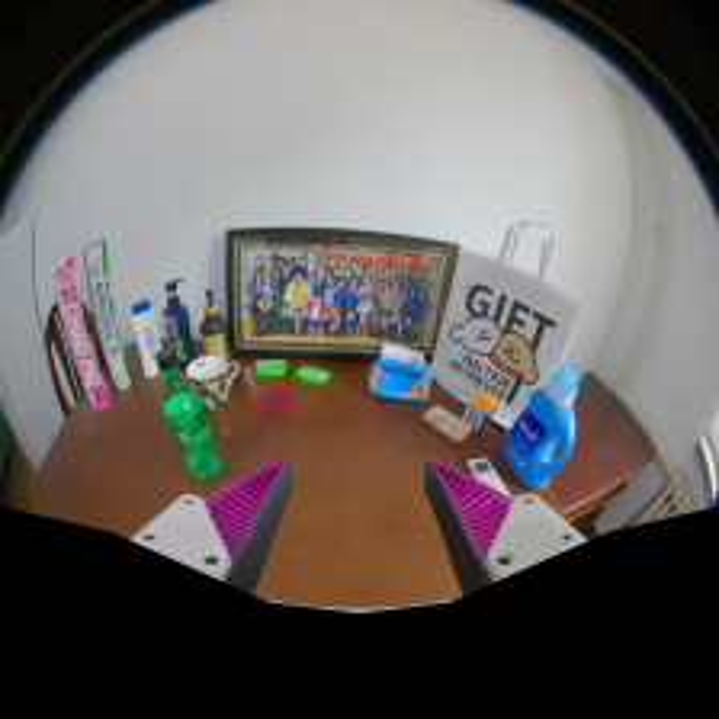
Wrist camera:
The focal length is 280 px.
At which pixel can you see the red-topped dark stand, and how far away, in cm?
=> I don't see a red-topped dark stand.
Can the camera see the brown wooden table right now? Reply YES or NO.
=> YES
From where the camera sits, does pixel (x=178, y=377) lie nearer than the blue jug-like bottle at (x=544, y=428)? Reply YES or NO.
=> YES
Point to a green packet.
=> (x=312, y=377)
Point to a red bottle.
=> I don't see a red bottle.
